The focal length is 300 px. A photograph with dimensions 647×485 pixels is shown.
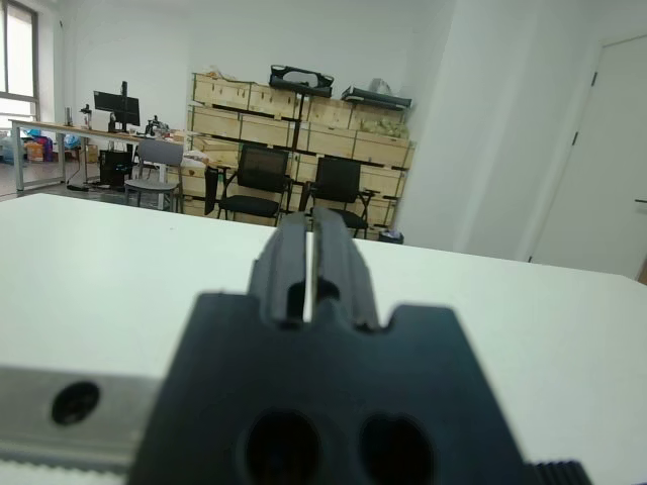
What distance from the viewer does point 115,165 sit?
3105mm

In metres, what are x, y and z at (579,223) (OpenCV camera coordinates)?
(1.880, -0.145, 2.033)

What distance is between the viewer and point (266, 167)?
2.68 meters

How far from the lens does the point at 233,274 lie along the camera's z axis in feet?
1.33

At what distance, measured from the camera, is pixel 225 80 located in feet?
9.38

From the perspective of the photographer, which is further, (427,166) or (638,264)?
(427,166)

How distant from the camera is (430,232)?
2.70m

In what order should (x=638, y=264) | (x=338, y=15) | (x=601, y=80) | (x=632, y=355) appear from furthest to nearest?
(x=338, y=15), (x=601, y=80), (x=638, y=264), (x=632, y=355)

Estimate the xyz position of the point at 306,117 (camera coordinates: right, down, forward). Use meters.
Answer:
(-0.014, -1.243, 2.911)

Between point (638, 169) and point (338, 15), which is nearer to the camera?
point (638, 169)

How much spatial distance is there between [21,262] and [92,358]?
215 millimetres

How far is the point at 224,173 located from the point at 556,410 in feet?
8.84

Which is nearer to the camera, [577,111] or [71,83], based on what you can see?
[577,111]

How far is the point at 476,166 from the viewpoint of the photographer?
250.9cm

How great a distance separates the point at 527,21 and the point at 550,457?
3.15 meters

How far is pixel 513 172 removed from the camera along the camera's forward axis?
244.7cm

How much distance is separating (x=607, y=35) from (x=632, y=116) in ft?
2.59

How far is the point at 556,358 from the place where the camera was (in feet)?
1.07

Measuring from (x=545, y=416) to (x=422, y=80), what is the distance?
10.008 feet

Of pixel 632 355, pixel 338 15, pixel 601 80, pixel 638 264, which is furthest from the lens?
pixel 338 15

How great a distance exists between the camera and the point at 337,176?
2662mm

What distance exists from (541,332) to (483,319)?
72mm

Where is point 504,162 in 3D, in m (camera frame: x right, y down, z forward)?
(1.617, -0.680, 2.442)
